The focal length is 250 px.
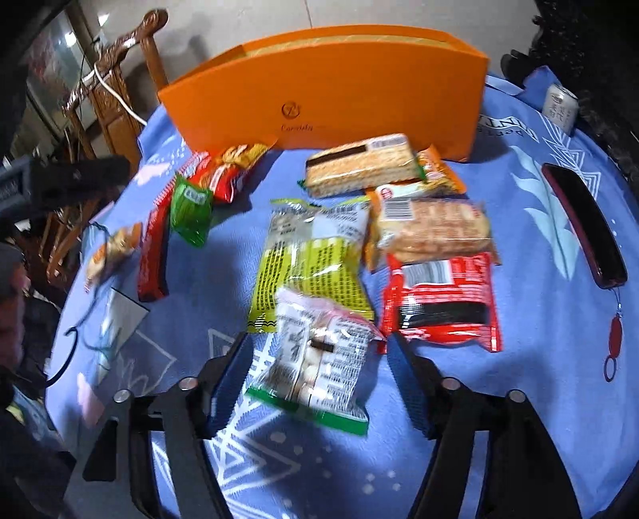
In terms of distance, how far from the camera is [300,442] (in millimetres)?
113

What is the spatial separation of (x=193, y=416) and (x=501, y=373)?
15.9 cm

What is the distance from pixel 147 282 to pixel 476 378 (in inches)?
10.09

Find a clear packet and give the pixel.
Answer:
(316, 369)

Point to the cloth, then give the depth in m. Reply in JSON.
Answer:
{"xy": [531, 280], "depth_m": 0.129}

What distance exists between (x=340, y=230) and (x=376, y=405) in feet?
0.353

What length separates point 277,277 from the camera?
0.515 ft

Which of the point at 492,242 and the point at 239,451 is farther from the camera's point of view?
the point at 492,242

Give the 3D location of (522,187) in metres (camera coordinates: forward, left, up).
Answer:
(0.167, -0.194, 0.081)

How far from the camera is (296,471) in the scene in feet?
0.340

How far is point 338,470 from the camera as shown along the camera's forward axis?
0.334 ft

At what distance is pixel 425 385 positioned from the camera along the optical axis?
0.240 feet

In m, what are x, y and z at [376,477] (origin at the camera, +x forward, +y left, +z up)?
(0.097, -0.030, -0.112)

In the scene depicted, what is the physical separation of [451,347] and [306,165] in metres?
0.181

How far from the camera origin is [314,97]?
0.583 feet

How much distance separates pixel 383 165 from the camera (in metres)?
0.169

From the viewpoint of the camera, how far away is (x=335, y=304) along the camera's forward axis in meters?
0.123

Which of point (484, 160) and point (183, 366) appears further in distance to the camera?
point (484, 160)

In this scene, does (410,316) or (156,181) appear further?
(156,181)
